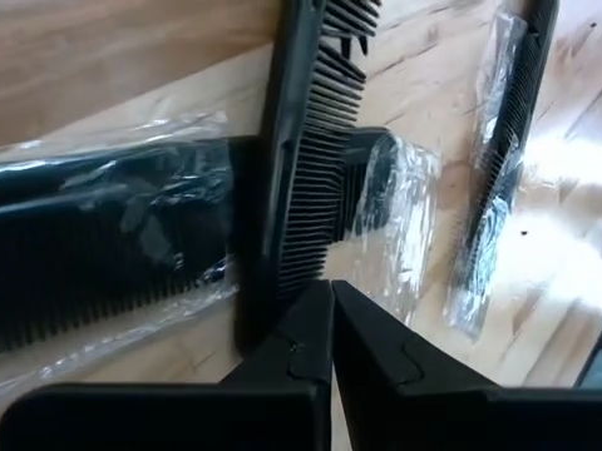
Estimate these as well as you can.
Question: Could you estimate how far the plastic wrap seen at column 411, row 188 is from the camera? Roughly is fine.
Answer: About 5 in.

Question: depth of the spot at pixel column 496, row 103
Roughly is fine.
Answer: About 6 in.

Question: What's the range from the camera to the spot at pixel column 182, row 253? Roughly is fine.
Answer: About 3 in.

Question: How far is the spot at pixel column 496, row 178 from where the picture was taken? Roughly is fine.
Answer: About 6 in.

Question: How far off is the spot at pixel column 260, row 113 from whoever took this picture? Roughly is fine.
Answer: About 3 in.

